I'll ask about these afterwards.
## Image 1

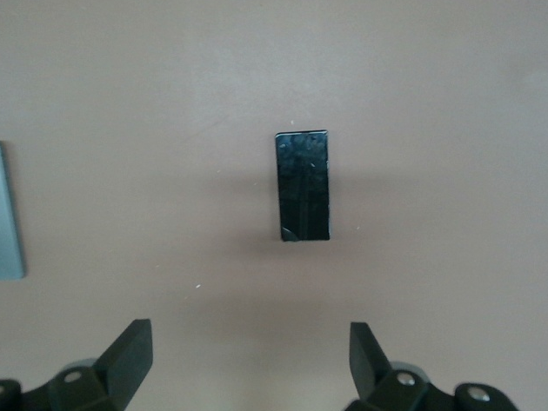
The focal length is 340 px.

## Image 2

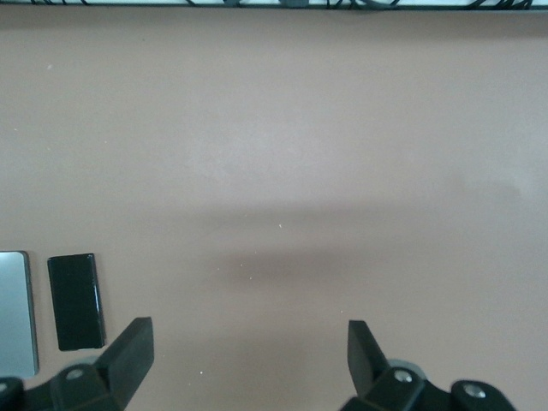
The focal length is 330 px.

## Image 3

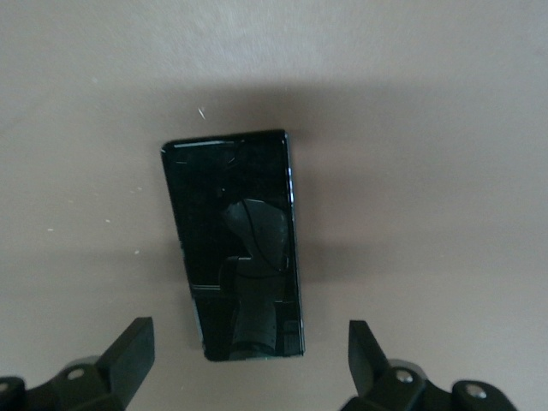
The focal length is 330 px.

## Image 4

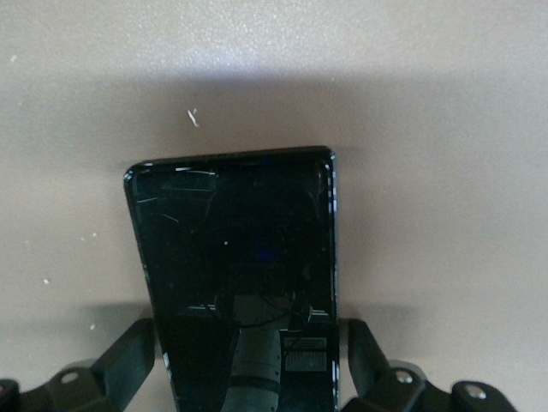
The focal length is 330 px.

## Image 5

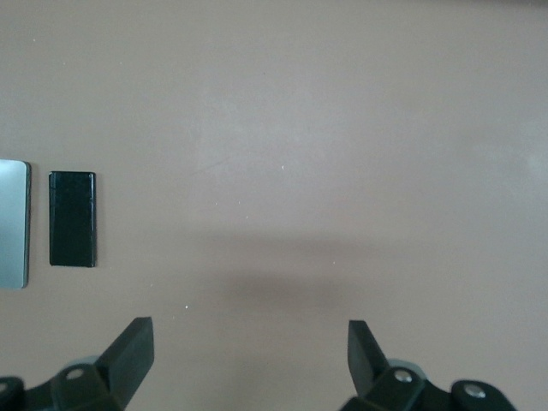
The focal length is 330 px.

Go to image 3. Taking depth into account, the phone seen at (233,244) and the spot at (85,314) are 0.126 m apart.
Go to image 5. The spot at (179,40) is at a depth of 0.526 m.
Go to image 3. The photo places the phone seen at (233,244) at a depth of 0.197 m.
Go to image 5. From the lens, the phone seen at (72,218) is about 0.542 m away.
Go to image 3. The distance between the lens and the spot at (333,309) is 0.233 m.
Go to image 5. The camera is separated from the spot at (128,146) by 0.538 m.
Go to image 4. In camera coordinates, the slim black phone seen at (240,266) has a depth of 0.117 m.
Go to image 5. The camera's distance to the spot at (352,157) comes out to 0.540 m.
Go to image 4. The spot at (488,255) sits 0.130 m from the camera.
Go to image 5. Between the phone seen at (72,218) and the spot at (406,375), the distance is 0.580 m.
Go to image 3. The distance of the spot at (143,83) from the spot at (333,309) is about 0.187 m.
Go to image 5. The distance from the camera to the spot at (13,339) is 0.561 m.
